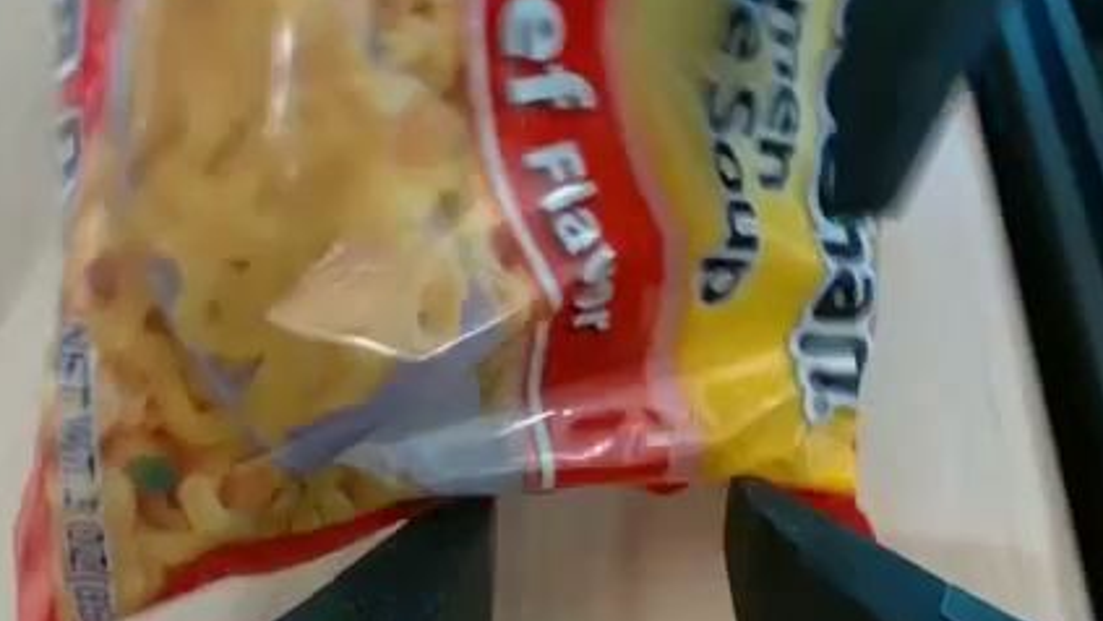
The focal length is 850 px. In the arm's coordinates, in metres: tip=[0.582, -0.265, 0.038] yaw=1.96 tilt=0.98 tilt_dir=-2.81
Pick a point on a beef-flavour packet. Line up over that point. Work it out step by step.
Beef-flavour packet: pixel (340, 275)
Where the gripper would land: (580, 586)
Error right in the image ≈ -0.032 m
Error up in the image ≈ 0.008 m
Image right, in the arm's axes = (cos(yaw), sin(yaw)) = (cos(1.96), sin(1.96)) = (-0.379, 0.925)
Image up, in the arm's axes = (-sin(yaw), cos(yaw)) = (-0.925, -0.379)
Move = error right × image right + error up × image up = -0.032 × (-0.379, 0.925) + 0.008 × (-0.925, -0.379) = (0.005, -0.033) m
Target = tip + move = (0.582, -0.265) + (0.005, -0.033) = (0.587, -0.298) m
Distance to move = √(0.005² + (-0.033)²) = 0.033 m
Lined up before moving (within 0.02 m)? 0.033 ≥ 0.02, so no
